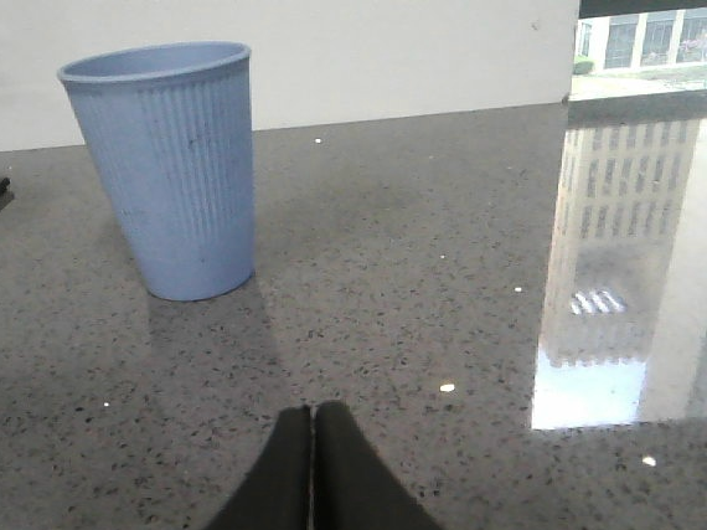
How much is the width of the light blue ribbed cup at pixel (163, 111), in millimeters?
67 mm
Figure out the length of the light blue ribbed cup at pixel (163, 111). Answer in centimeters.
12.2 cm
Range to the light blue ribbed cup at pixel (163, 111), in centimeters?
23.8 cm
